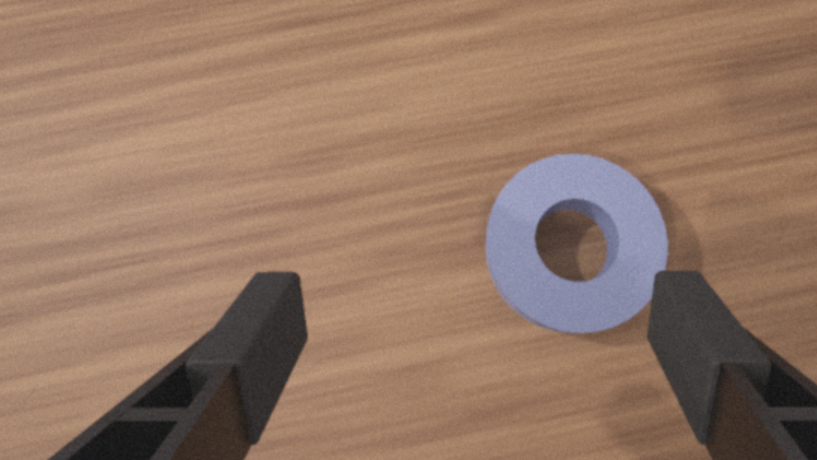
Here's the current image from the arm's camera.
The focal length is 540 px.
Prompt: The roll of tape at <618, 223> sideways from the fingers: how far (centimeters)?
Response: 5.4 centimeters to the right

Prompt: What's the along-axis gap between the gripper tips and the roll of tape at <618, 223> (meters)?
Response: 0.084 meters

